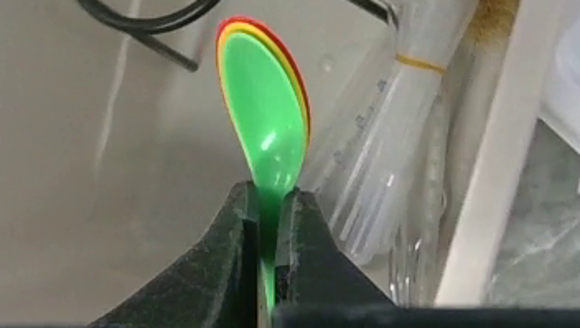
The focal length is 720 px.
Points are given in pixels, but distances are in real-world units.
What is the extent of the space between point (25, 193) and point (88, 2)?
10.3cm

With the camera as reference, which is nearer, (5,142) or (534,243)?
(5,142)

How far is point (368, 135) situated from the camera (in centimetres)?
30.5

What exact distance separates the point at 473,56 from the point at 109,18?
15.8cm

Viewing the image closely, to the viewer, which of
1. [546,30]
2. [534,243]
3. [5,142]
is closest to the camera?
[546,30]

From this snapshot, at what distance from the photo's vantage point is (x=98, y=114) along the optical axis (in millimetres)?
347

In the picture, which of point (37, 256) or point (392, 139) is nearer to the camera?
point (392, 139)

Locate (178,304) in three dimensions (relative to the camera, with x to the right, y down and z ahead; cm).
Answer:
(-1.3, 1.7, 8.8)

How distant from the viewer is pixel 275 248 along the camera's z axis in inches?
4.32

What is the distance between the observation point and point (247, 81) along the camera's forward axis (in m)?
0.128

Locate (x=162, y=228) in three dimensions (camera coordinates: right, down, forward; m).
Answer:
(-0.070, 0.035, 0.396)

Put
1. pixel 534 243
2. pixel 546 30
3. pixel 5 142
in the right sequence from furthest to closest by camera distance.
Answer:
pixel 534 243
pixel 5 142
pixel 546 30

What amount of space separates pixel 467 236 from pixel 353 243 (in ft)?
0.368

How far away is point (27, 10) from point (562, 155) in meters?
0.240

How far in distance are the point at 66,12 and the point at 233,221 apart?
0.216 metres

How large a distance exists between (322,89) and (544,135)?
109 millimetres

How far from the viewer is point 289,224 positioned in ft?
0.396

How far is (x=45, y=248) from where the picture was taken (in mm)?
333

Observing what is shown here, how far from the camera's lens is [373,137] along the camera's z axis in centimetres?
30.3

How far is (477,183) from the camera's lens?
0.195 meters

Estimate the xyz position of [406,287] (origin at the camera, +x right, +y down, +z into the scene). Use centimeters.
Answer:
(5.2, 5.4, 31.9)

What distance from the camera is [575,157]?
0.320 meters

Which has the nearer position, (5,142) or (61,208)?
(5,142)
